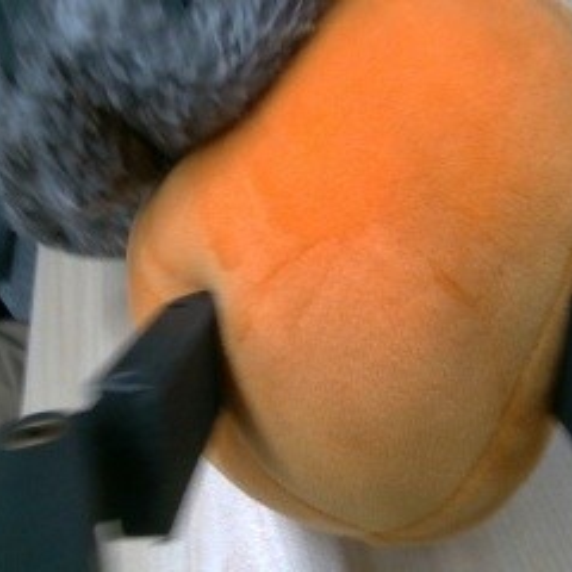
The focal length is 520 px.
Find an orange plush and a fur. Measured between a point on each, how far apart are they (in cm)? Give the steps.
Orange plush: at (389, 220), depth ≈ 7.7 cm
Fur: at (144, 72), depth ≈ 9.1 cm
Difference in the image plane ≈ 5.0 cm
Depth difference = 9.1 − 7.7 = 1.4 cm
Straight-line distance = √(difference in the image plane² + depth difference²) = √(5.0² + 1.4²) = 5.2 cm
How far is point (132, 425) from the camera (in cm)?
6.4
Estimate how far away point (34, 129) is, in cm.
9.9
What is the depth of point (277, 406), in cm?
8.1
